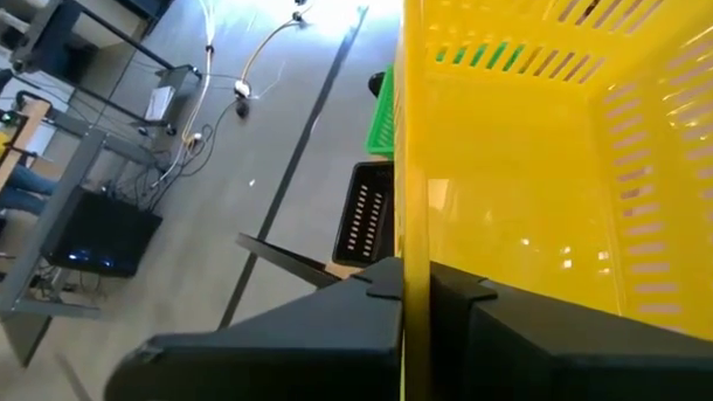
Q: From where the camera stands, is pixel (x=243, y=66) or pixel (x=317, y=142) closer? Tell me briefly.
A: Looks like pixel (x=317, y=142).
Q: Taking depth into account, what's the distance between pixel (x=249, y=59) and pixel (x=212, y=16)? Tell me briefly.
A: Straight line: 1.0 m.
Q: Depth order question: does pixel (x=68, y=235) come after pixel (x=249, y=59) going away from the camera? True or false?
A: false
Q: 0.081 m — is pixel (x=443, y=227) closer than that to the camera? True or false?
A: false
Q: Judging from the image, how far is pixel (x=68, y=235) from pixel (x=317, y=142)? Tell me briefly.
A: Around 1.5 m, point to point.
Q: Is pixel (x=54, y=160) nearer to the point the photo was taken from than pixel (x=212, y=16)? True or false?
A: true
